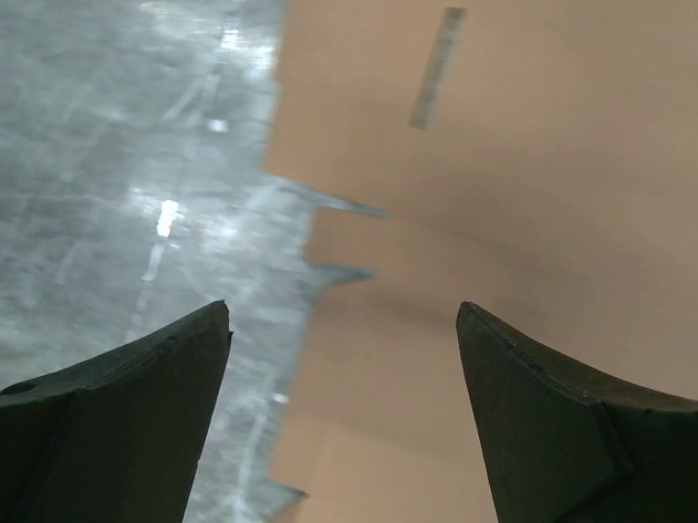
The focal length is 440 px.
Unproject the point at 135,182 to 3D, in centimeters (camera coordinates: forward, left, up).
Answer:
(20.7, 10.1, 3.7)

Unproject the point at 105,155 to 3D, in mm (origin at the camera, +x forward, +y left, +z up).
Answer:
(203, 113, 50)

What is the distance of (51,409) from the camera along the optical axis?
6.5 centimetres

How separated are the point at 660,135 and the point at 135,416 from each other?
0.766ft

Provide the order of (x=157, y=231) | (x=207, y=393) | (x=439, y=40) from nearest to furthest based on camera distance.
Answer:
(x=207, y=393) < (x=439, y=40) < (x=157, y=231)

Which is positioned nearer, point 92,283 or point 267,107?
point 267,107

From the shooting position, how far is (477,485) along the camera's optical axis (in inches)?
9.75

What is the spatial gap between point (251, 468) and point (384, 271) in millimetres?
139

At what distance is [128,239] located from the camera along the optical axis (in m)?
0.214

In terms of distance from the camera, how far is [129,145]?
0.202 m

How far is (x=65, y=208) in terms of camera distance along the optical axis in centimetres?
21.1

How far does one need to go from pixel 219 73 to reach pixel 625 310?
0.749 ft

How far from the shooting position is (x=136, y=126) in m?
0.199

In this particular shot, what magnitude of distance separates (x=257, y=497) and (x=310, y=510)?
0.033 meters

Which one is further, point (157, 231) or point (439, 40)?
point (157, 231)

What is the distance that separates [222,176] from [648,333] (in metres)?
0.230

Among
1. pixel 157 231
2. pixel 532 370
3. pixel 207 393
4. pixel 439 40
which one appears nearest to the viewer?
pixel 532 370

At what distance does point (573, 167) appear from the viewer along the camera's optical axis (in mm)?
200

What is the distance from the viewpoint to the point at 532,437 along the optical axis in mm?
85

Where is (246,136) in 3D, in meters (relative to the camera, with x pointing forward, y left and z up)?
(0.200, 0.047, 0.057)

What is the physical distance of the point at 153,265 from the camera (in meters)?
0.217

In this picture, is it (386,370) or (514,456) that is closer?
(514,456)

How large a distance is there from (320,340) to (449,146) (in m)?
0.115
